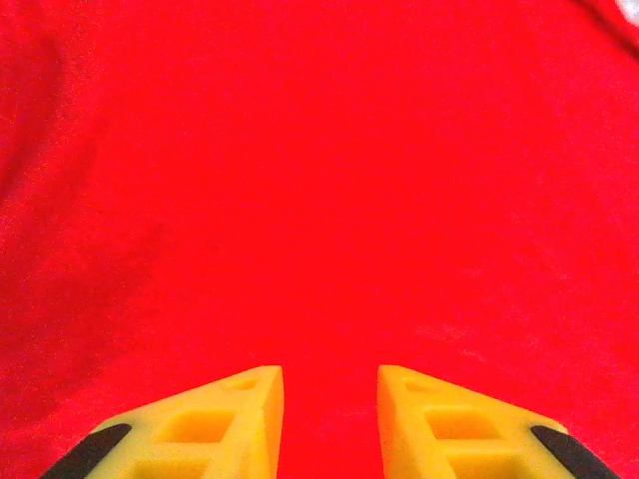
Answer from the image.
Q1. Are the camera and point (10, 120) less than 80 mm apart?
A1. No.

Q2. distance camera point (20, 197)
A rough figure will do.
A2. 143 mm.

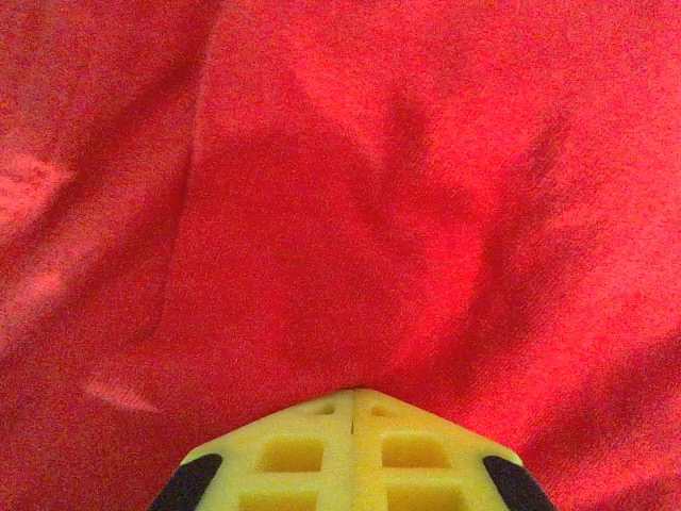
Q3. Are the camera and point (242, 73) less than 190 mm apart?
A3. Yes.

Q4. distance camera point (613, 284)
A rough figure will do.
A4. 90 mm.

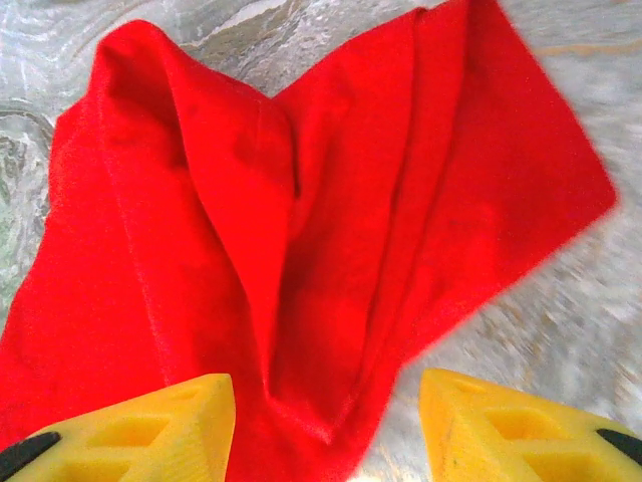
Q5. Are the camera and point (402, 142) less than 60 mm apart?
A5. No.

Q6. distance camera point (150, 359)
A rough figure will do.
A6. 209 mm.

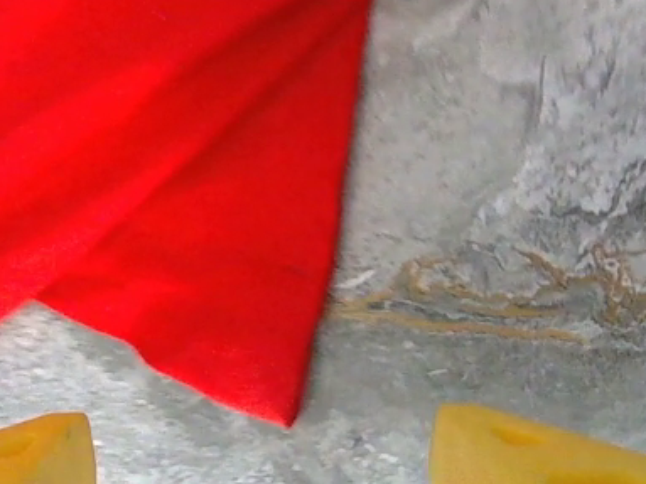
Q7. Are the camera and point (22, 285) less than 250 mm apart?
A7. Yes.

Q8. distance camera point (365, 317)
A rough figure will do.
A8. 151 mm.

